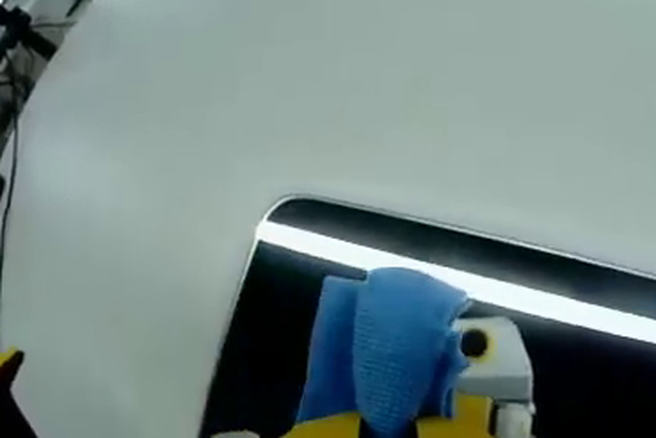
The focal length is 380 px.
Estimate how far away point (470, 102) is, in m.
0.159
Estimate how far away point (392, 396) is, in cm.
9.8
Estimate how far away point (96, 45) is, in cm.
30.7
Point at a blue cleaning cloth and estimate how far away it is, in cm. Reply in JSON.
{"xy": [386, 358], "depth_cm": 10.2}
